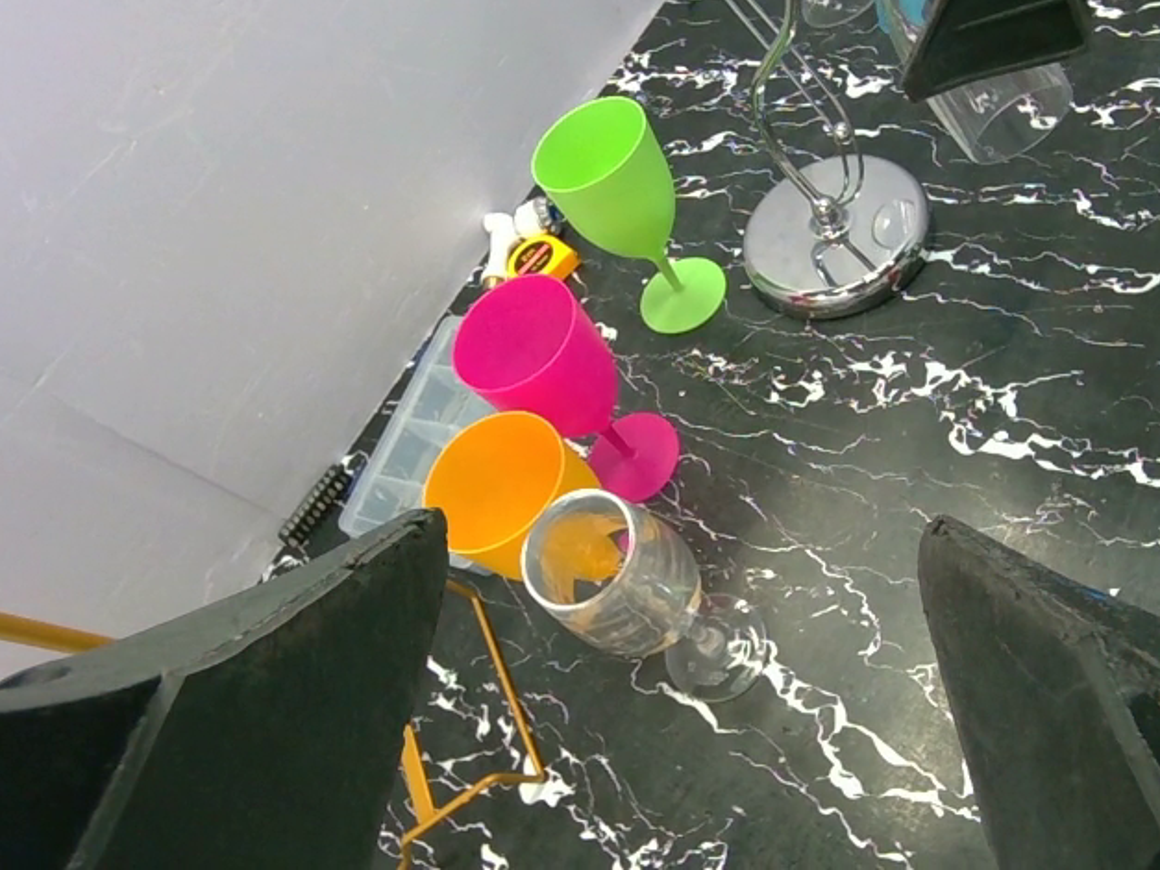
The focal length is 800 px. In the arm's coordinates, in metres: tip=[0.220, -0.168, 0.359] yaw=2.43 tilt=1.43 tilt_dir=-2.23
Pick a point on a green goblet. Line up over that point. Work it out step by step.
Green goblet: pixel (617, 176)
Where the gripper would land: (919, 779)
Offset right in the image ≈ -0.119 m
Offset up in the image ≈ 0.337 m
Image right, in the arm's axes = (cos(yaw), sin(yaw)) = (cos(2.43), sin(2.43)) = (-0.757, 0.653)
Image up, in the arm's axes = (-sin(yaw), cos(yaw)) = (-0.653, -0.757)
Move = offset right * image right + offset up * image up = -0.119 * (-0.757, 0.653) + 0.337 * (-0.653, -0.757) = (-0.130, -0.333) m
Target = tip + move = (0.220, -0.168) + (-0.130, -0.333) = (0.090, -0.501) m
Distance to move = sqrt((-0.130)^2 + (-0.333)^2) = 0.357 m
Lined up before moving (within 0.02 m)? 0.357 >= 0.02, so no
